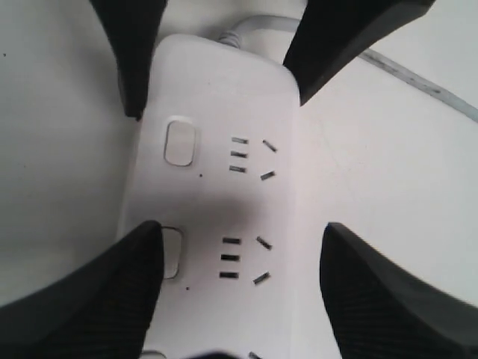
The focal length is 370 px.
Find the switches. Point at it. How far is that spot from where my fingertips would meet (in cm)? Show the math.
Where the fingertips would meet: at (243, 267), depth ≈ 12.0 cm
Switches: at (179, 143), depth ≈ 14.2 cm
Forward = object depth - fingertip depth = 14.2 - 12.0 = 2.2 cm
Right of the fingertips ≈ -2.4 cm
Down from the fingertips ≈ -4.2 cm
Total distance = √(forward² + right² + down²) = √(2.2² + (-2.4)² + (-4.2)²) = 5.3 cm
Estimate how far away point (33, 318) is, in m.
0.061
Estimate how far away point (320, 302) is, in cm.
18.1
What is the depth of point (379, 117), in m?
0.223
